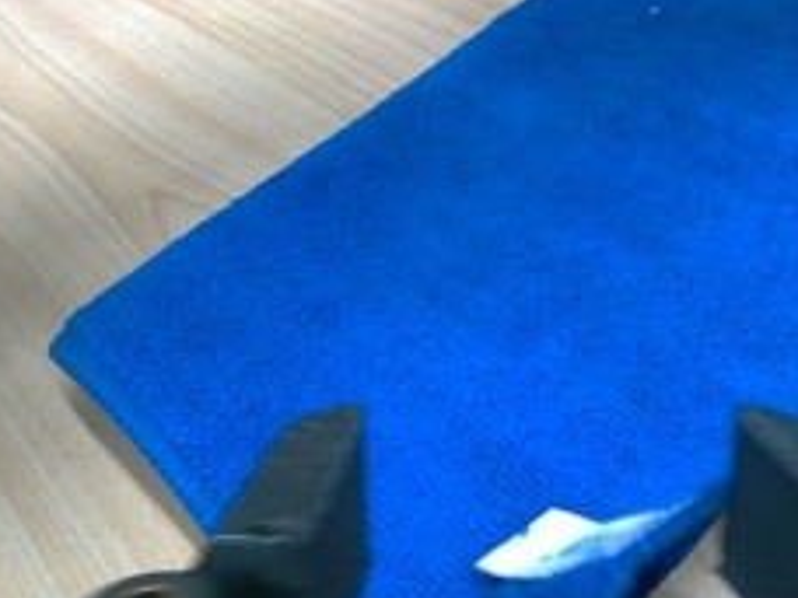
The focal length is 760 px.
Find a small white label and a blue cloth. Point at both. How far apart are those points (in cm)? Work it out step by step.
Small white label: at (561, 543), depth ~ 12.8 cm
Blue cloth: at (677, 215), depth ~ 17.7 cm
Difference in the image plane ~ 7.5 cm
Depth difference = 17.7 - 12.8 = 4.9 cm
Straight-line distance = sqrt(difference in the image plane**2 + depth difference**2) = sqrt(7.5**2 + 4.9**2) = 9.0 cm
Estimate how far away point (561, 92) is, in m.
0.206
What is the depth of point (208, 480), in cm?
15.3
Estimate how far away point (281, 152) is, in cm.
22.1
